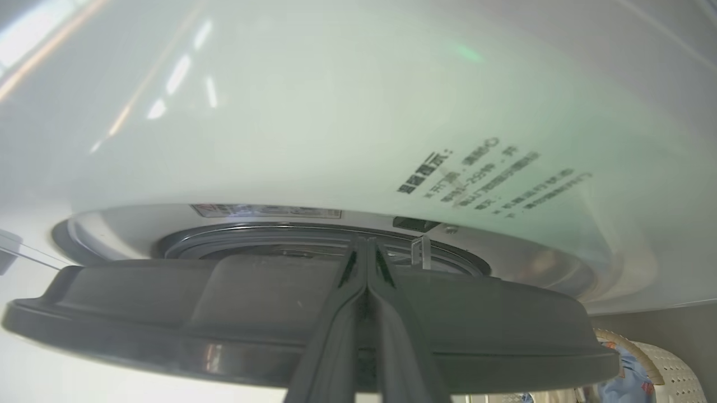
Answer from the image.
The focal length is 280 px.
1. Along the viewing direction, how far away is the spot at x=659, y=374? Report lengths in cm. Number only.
26.8
